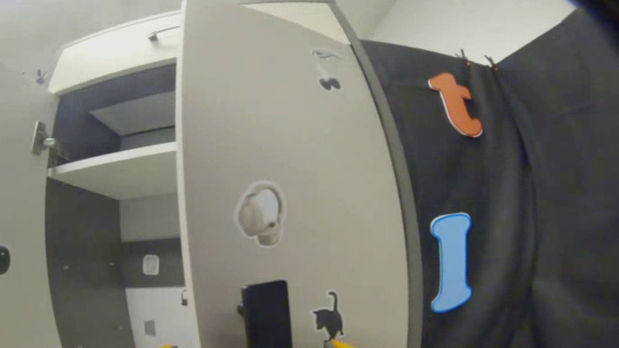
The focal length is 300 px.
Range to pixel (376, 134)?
That's 14.1 in.
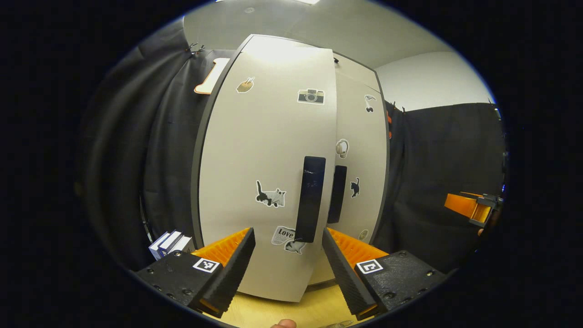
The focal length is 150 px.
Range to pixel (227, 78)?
That's 9.9 in.
